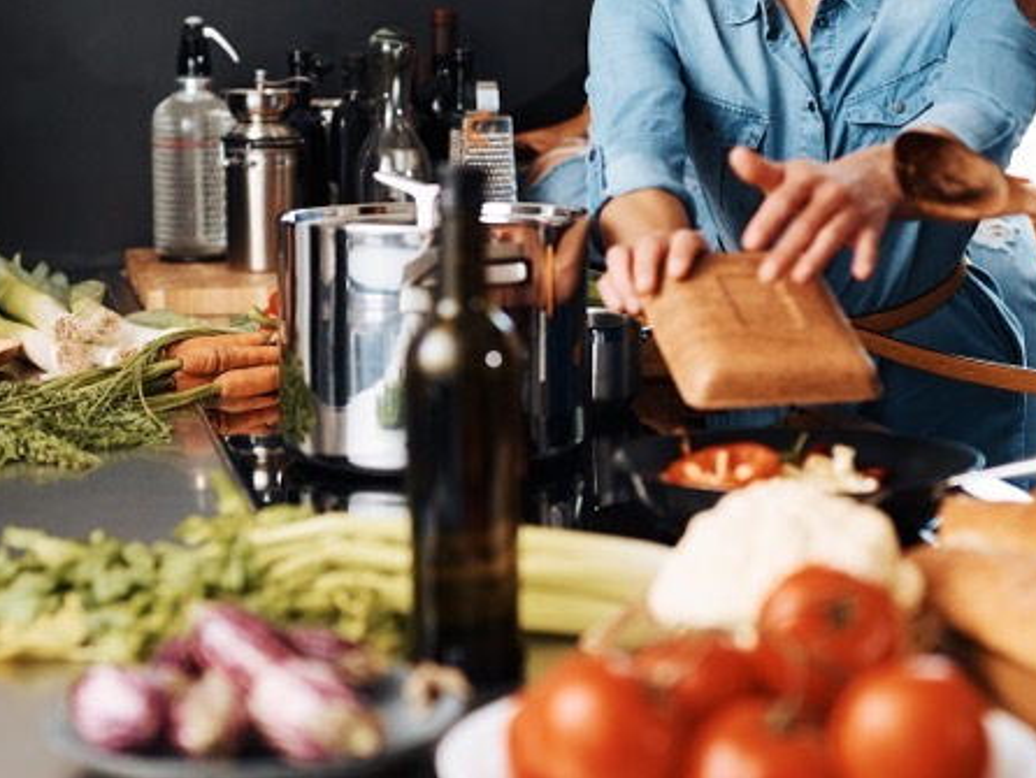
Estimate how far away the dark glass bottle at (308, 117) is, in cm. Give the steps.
Endpoints: (308, 49), (314, 206)
Physical span ≈ 24.6 cm
Span in pixels = √((314 − 308)² + (206 − 49)²) = 157 px
Focal length ≈ 2400 px
Depth = focal length × physical span / span in pixels = 2400 × 24.6 / 157 = 376.1 cm
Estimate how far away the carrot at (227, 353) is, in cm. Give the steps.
Endpoints: (176, 359), (280, 346)
Physical span ≈ 11.4 cm
Span in pixels = √((280 − 176)² + (359 − 346)²) = 105 px
Depth = focal length × physical span / span in pixels = 2400 × 11.4 / 105 = 260.6 cm
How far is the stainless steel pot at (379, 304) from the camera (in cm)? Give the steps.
Endpoints: (279, 293), (577, 293)
Physical span ≈ 25.3 cm
Span in pixels = 577 − 279 = 298 px
Depth = focal length × physical span / span in pixels = 2400 × 25.3 / 298 = 203.8 cm
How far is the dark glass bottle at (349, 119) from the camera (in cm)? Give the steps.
Endpoints: (354, 54), (340, 202)
Physical span ≈ 23.4 cm
Span in pixels = √((354 − 340)² + (202 − 54)²) = 149 px
Depth = focal length × physical span / span in pixels = 2400 × 23.4 / 149 = 376.9 cm
